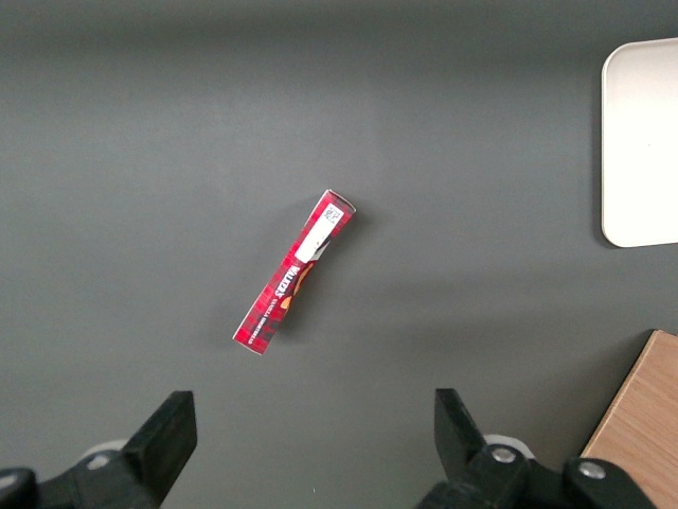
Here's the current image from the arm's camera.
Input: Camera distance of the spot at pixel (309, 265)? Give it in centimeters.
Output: From the lens, the spot at pixel (309, 265) is about 50.3 centimeters away.
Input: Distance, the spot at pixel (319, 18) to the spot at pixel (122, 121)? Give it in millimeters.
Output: The actual distance between the spot at pixel (319, 18) and the spot at pixel (122, 121) is close to 287 millimeters.
